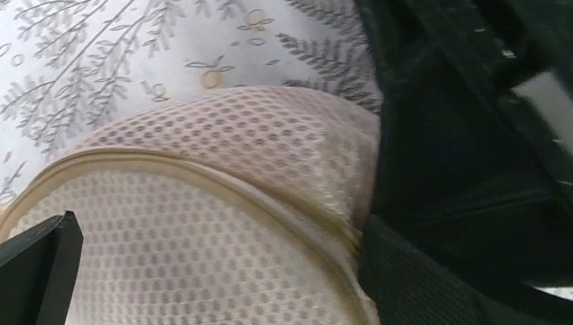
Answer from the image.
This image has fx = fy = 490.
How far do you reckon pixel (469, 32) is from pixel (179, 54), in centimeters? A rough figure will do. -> 15 cm
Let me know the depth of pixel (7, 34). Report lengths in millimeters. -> 239 mm
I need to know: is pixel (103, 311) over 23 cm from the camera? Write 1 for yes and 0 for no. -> 0
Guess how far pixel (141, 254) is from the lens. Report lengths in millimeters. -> 154 mm
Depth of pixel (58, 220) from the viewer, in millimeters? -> 126 mm
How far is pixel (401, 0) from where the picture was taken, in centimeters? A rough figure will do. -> 11 cm
